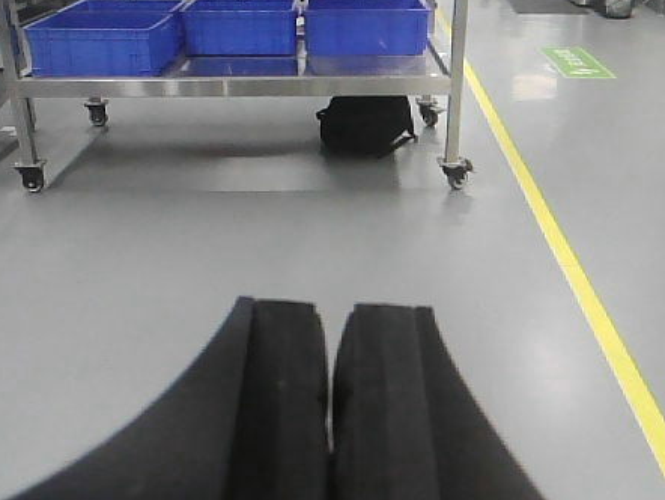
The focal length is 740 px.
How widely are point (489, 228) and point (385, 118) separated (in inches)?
27.17

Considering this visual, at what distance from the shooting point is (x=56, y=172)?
2.59 m

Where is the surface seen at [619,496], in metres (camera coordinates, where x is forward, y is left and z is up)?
(1.329, -0.489, -0.418)

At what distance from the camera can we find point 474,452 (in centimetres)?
8.6

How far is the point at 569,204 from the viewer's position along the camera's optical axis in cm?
238.6

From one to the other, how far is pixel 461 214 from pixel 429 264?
1.142ft

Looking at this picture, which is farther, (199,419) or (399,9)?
(399,9)

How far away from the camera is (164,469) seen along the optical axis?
2.98 inches

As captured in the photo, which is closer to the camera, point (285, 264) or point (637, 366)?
point (637, 366)

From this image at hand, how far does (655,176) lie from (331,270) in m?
1.29

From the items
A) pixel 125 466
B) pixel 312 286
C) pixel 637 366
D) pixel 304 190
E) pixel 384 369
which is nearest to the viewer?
pixel 125 466

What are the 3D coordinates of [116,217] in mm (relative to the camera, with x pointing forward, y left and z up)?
(2278, 667, 100)

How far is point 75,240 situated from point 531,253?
1.30m

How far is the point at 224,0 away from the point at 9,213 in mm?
1142

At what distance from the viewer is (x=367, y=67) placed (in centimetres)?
244.6

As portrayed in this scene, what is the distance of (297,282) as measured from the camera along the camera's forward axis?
1.94 metres

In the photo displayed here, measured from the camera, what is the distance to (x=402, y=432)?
87mm

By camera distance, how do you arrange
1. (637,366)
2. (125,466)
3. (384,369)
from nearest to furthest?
(125,466) → (384,369) → (637,366)

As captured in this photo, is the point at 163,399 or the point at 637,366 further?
the point at 637,366

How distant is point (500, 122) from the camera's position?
3.11 m

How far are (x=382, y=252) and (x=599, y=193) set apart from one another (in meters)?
0.85

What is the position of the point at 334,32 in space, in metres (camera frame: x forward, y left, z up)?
(2.593, -0.009, 0.775)

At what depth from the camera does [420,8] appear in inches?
105.72
